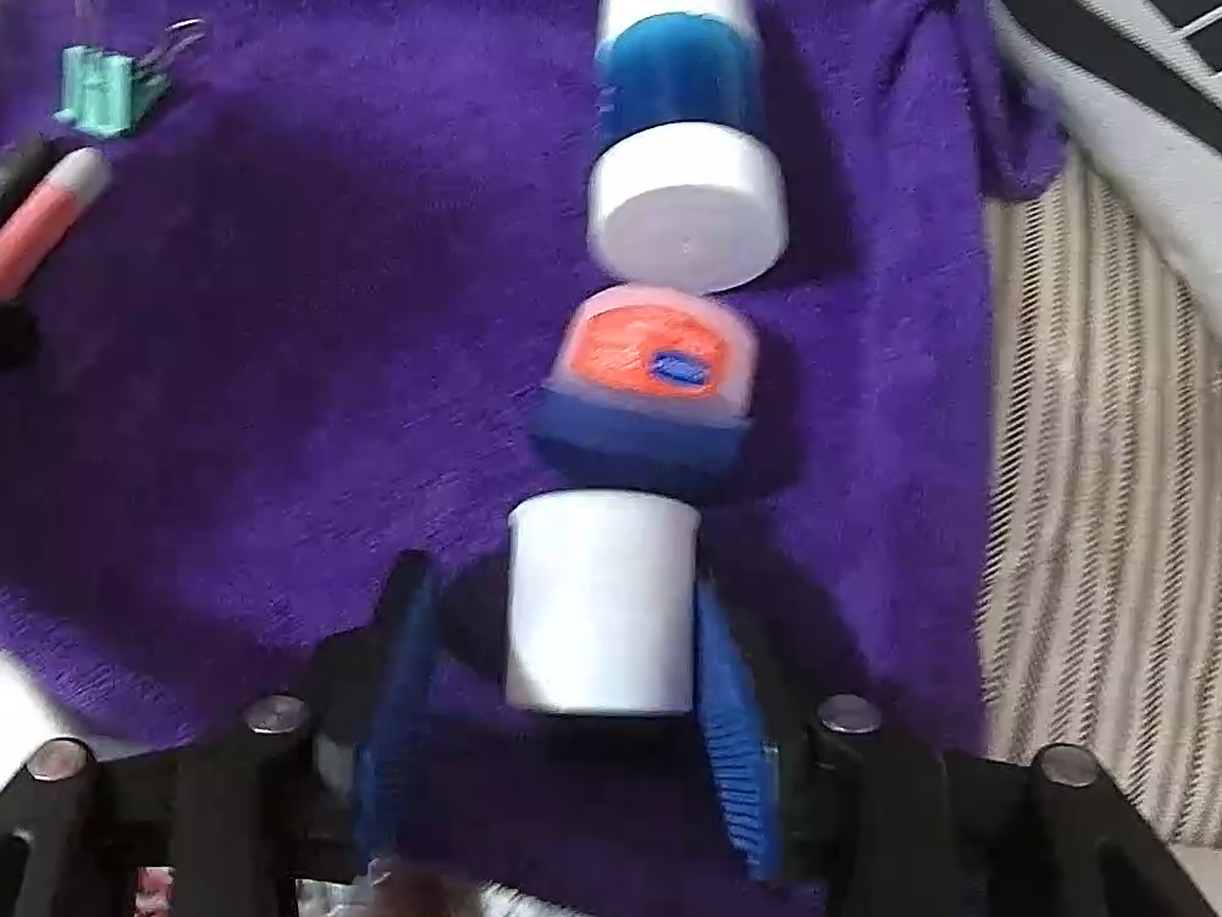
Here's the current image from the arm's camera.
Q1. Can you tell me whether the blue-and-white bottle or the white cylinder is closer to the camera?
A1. the white cylinder

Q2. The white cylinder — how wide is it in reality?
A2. ~27 millimetres

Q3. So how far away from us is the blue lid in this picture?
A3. ~122 millimetres

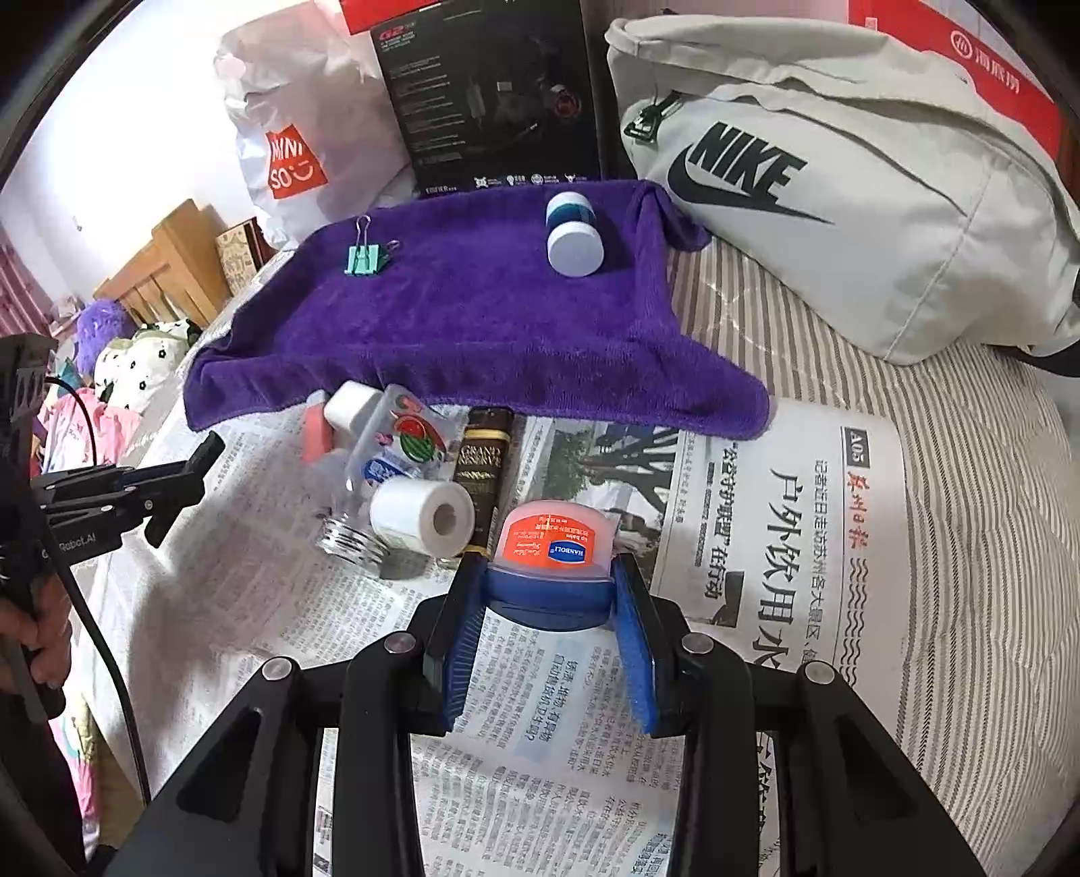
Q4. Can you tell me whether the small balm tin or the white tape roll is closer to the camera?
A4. the small balm tin

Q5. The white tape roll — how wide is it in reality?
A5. ~27 millimetres

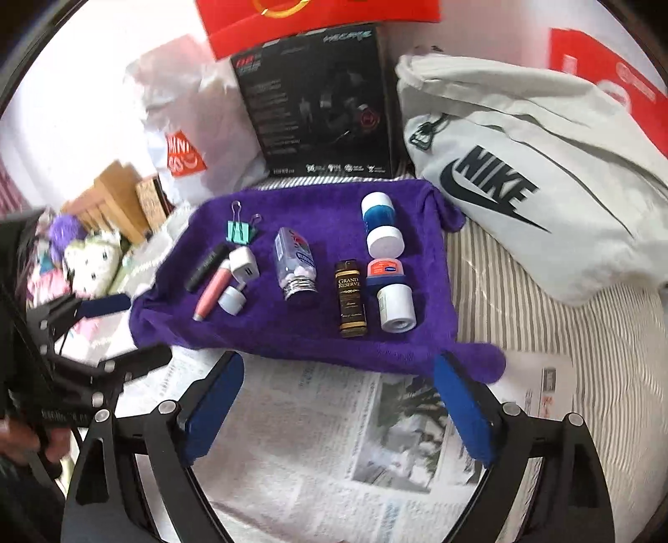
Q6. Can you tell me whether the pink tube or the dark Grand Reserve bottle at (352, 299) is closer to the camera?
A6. the dark Grand Reserve bottle

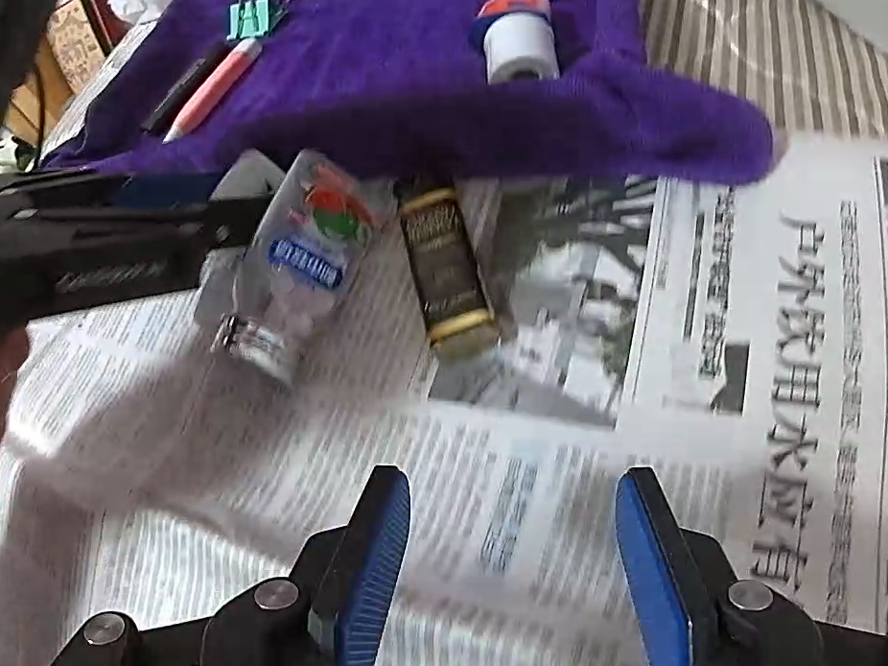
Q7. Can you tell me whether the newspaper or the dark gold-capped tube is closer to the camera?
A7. the newspaper

